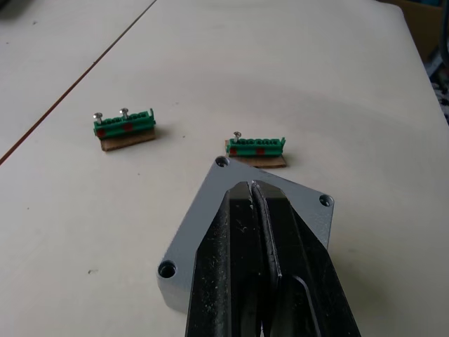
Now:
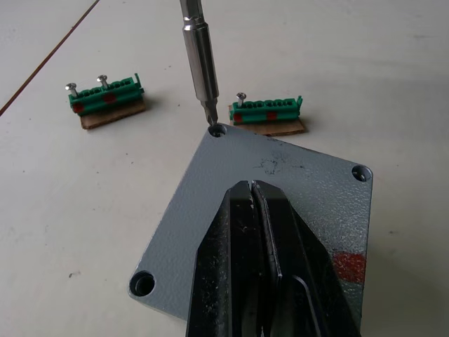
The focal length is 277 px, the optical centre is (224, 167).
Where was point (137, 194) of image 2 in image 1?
[147, 208]
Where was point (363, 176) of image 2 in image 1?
[327, 203]
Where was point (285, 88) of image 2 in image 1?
[272, 129]
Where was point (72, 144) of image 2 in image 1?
[92, 163]
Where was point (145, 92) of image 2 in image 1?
[156, 124]
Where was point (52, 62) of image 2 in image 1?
[75, 91]
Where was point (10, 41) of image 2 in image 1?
[39, 70]
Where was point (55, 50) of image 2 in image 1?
[78, 81]
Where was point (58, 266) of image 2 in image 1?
[79, 263]
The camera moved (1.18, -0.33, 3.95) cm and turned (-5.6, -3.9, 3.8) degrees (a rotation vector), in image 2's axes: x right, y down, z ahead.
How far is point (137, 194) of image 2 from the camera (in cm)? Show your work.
Same point in image 1: (147, 208)
Lens distortion: small
Without the rotation = (147, 208) rotated by (5.6, 3.9, -3.8) degrees = (170, 184)
Shift in x = 170 - 137 = 33 px
Pixels from centre = 170 - 224 = -54 px
Depth = (focal length * move right - pixels from centre * move ahead) / shift = (277 * 1.18 - (-54) * 3.95) / 33 = (326.86 - (-213.3)) / 33 = 540.16 / 33 = 16.4 cm
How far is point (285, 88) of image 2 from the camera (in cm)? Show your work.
Same point in image 1: (272, 129)
Lens distortion: small
Without the rotation = (272, 129) rotated by (5.6, 3.9, -3.8) degrees = (289, 96)
Shift in y = 96 - 88 = 8 px, too small to triangulate
Depth ~ 21.7 cm
